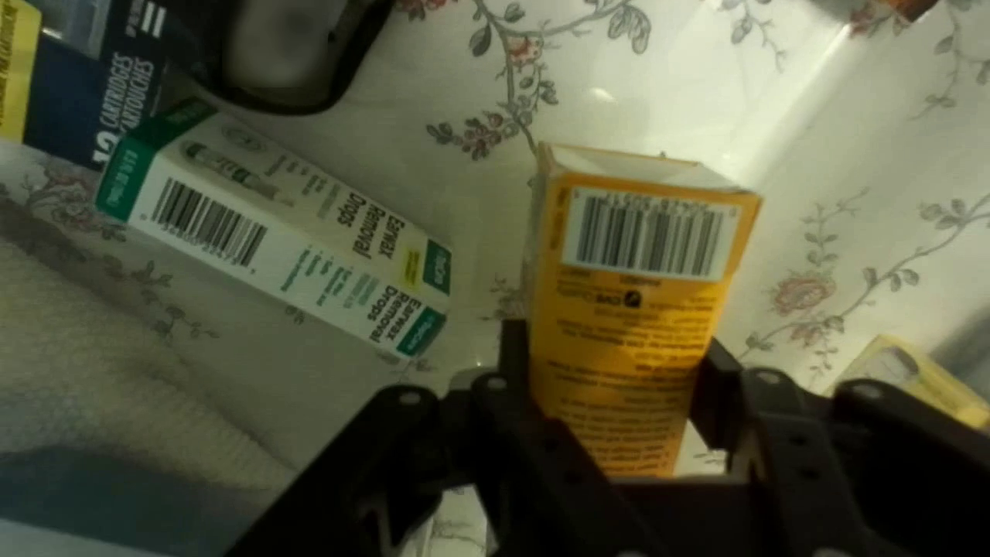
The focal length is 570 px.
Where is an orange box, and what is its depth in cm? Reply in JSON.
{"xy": [637, 309], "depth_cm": 13.4}
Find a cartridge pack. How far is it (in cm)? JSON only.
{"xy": [84, 85], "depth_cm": 17.0}
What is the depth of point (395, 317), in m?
0.18
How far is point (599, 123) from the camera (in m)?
0.20
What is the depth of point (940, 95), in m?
0.20
